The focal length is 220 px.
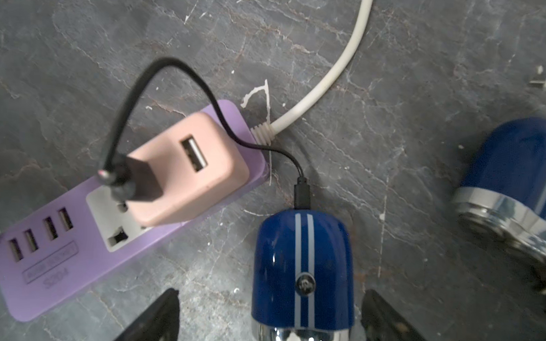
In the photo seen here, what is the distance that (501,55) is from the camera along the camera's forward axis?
0.153m

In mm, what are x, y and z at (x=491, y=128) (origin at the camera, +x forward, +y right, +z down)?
(148, 146, -26)

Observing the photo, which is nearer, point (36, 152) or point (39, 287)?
point (39, 287)

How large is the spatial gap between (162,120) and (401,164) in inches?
6.52

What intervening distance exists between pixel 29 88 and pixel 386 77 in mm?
257

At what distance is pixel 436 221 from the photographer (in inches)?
5.66

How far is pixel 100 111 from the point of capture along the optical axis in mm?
160

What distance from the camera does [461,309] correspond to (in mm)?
138

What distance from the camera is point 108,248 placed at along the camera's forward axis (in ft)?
0.392

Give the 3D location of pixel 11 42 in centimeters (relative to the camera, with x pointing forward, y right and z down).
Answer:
(16.9, -19.7, -9.0)

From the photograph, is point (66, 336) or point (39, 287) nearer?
point (39, 287)

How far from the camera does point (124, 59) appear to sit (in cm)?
16.4

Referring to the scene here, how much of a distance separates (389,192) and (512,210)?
0.056 meters

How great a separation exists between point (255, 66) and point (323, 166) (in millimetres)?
82

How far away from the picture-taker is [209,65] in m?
0.160

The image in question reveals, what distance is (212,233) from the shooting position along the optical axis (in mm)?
148
